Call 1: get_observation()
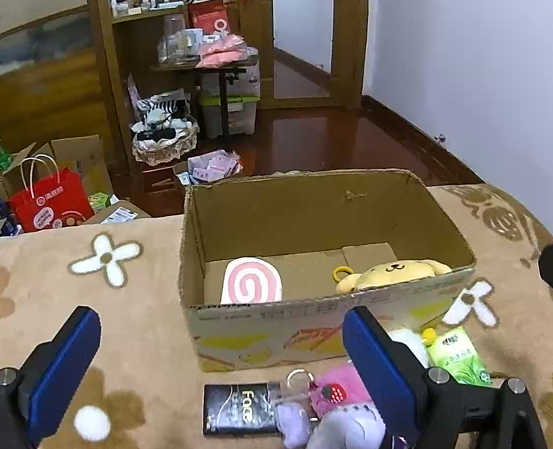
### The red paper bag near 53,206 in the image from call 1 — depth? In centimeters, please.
75.6 cm

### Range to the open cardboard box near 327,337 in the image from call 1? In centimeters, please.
24.8 cm

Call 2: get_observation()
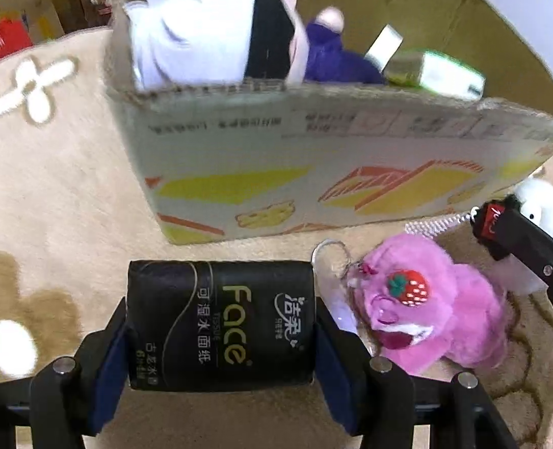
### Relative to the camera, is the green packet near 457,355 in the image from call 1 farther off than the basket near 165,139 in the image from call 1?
No

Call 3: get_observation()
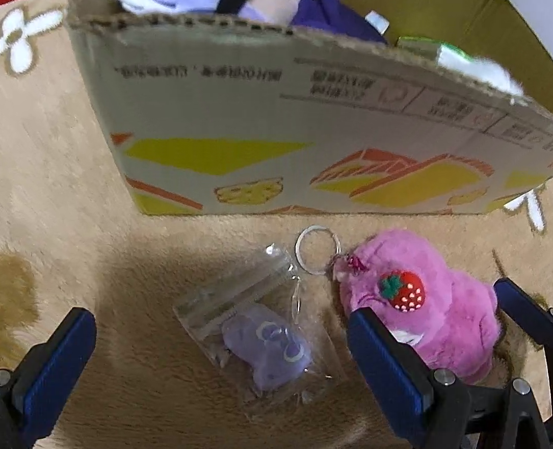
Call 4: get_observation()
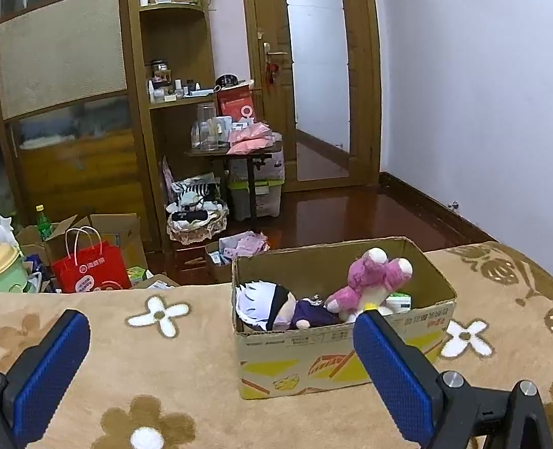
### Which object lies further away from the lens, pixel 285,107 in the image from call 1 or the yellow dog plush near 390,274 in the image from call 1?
Pixel 285,107 in the image from call 1

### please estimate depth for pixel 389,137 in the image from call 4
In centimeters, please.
215.3 cm

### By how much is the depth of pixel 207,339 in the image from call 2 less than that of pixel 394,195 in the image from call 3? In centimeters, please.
5.3 cm

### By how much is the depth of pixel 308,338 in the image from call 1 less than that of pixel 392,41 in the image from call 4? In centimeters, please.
155.6 cm

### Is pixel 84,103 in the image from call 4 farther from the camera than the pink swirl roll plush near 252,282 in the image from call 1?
Yes

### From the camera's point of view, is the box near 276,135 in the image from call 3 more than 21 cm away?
No

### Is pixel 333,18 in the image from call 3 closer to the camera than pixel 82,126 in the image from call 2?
Yes

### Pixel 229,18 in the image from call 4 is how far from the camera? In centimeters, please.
158.8 cm

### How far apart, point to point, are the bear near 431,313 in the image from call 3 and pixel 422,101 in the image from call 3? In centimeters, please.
8.6 cm

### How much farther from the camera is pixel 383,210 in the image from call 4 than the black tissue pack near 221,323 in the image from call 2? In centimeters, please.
184.7 cm

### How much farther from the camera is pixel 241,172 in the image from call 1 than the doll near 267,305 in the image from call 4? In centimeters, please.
85.1 cm

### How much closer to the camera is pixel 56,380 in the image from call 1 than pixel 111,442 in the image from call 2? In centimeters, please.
5.4 cm

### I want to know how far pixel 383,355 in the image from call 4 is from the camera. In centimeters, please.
8.9 cm

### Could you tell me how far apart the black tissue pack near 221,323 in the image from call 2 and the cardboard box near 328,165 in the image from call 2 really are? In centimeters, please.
6.6 cm

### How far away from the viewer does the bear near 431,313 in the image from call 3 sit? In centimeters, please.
11.8 cm

